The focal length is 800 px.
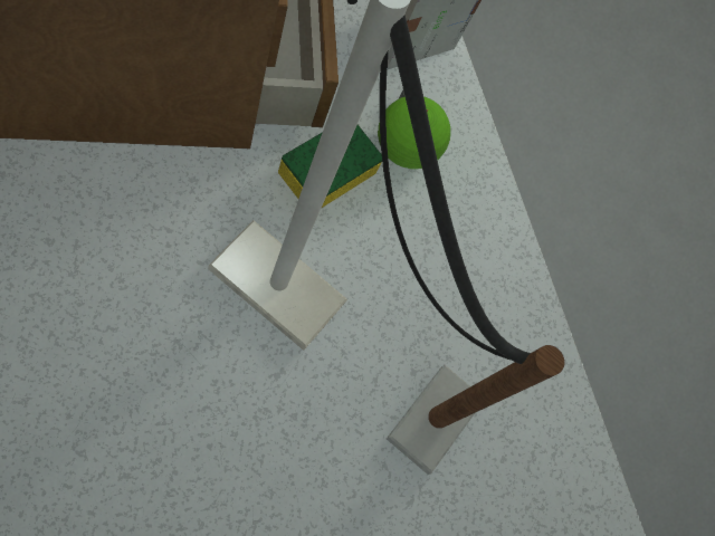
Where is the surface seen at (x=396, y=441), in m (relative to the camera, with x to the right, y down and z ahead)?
(0.035, 0.159, 0.730)

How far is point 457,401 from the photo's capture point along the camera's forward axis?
667mm

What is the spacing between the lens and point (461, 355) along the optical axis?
30.96 inches

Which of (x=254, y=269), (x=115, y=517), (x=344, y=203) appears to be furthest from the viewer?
(x=344, y=203)

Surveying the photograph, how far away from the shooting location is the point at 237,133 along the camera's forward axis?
2.558 ft

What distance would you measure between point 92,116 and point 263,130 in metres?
0.171

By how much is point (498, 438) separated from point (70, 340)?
40.7cm

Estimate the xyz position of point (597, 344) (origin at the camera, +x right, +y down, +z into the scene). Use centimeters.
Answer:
(49.2, 15.7, 164.0)

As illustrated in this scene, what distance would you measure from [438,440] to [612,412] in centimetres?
97.2

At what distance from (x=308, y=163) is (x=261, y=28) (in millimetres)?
179

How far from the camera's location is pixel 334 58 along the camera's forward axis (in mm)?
748

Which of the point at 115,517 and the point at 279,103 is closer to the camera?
the point at 115,517

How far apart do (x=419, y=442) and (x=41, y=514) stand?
32.9 centimetres

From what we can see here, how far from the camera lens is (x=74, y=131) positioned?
755 mm

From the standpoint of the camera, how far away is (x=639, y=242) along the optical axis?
1.745m

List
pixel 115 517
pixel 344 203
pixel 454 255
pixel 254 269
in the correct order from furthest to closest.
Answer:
pixel 344 203 → pixel 254 269 → pixel 115 517 → pixel 454 255

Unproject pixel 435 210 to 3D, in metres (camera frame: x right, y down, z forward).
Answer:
(0.046, -0.034, 0.472)

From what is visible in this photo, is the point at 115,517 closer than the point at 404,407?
Yes

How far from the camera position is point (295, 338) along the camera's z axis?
74.2 centimetres

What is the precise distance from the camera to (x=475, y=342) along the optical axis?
57.5cm

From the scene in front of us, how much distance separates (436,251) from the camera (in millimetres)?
818

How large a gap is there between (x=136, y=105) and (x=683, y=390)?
1334mm

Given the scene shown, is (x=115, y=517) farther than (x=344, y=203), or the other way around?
(x=344, y=203)
